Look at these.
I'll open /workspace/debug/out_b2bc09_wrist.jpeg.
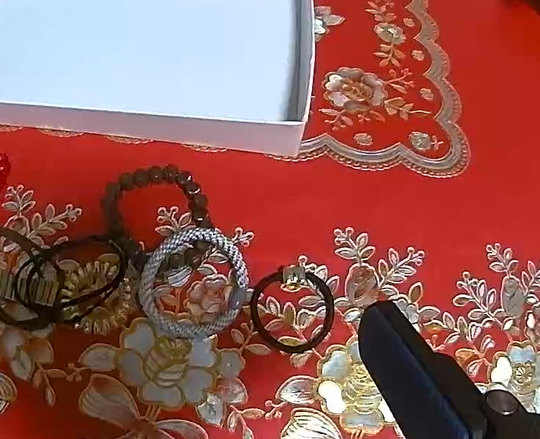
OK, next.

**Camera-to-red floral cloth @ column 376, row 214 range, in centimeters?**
It's roughly 27.0 cm from the lens.

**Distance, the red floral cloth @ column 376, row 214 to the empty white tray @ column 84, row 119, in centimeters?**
It's about 19.2 cm.

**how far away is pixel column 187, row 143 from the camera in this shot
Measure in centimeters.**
Approximately 28.1 cm.

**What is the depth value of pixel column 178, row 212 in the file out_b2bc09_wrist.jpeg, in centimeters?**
About 26.0 cm from the camera.

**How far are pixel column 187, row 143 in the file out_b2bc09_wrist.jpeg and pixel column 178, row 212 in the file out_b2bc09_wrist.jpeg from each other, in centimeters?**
Straight line: 4.9 cm.

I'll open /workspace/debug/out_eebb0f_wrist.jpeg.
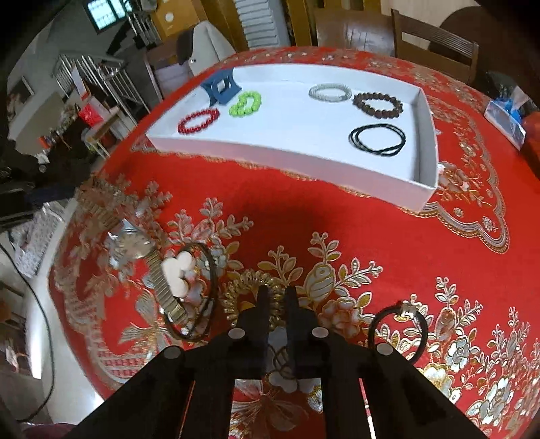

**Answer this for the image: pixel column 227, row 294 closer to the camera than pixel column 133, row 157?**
yes

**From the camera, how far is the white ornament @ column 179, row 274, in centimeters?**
I'd estimate 15.3 cm.

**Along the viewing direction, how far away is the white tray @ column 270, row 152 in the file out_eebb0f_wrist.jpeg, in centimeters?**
About 16.3 cm from the camera.

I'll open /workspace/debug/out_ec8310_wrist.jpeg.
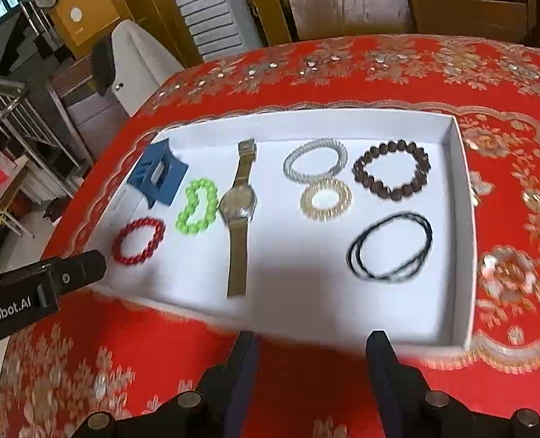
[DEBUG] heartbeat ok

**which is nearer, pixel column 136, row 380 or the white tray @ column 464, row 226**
The white tray @ column 464, row 226 is the nearer one.

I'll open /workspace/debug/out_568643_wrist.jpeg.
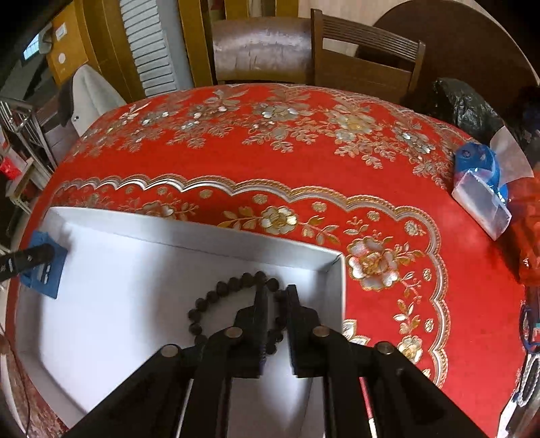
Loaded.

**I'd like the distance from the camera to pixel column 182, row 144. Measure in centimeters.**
Looks like 22.0 cm.

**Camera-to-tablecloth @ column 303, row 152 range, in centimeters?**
Somewhere near 20.8 cm.

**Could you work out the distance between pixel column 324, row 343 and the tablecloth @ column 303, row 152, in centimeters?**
About 19.4 cm apart.

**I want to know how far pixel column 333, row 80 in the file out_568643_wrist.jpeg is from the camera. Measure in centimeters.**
It's about 49.8 cm away.

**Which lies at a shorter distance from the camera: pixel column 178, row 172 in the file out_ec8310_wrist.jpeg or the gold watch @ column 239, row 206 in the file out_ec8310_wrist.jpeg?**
Should be the gold watch @ column 239, row 206 in the file out_ec8310_wrist.jpeg.

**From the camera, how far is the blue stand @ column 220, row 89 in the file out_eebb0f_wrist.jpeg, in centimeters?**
26.5 cm.

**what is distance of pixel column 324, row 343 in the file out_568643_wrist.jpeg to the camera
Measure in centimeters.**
That's 6.5 cm.

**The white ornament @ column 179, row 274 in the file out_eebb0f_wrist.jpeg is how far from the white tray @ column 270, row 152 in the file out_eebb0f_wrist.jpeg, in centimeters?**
Around 12.4 cm.

